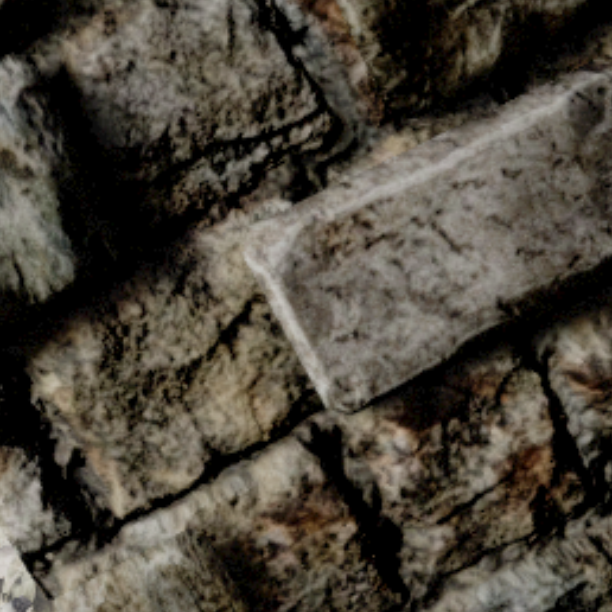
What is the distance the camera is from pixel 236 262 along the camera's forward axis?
1919 mm

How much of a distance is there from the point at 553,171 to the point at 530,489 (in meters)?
0.88

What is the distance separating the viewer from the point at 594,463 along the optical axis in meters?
2.33

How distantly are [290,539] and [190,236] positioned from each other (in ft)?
2.88

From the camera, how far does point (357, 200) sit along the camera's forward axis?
190cm

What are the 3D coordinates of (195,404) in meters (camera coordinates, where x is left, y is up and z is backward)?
(0.30, -0.25, -2.00)

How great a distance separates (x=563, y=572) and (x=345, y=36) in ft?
5.25

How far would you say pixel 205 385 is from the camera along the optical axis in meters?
1.99

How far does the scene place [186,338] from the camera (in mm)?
1943

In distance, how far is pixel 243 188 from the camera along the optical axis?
187 cm

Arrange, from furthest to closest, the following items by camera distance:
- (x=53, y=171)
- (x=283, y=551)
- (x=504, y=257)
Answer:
(x=283, y=551), (x=504, y=257), (x=53, y=171)

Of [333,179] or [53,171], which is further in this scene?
[333,179]

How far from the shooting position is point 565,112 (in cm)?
195

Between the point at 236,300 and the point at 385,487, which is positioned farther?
the point at 385,487

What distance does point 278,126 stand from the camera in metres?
1.85

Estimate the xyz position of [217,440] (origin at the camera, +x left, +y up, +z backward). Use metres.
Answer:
(0.25, -0.34, -2.04)

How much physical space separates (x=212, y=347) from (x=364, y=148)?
63 cm

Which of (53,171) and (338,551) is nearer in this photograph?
(53,171)

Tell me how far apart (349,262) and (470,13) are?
66 centimetres

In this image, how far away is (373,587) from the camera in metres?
2.27

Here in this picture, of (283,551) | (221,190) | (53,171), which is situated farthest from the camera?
(283,551)

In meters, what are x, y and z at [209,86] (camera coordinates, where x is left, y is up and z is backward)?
(0.23, 0.53, -1.78)

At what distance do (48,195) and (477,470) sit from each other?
4.47 feet
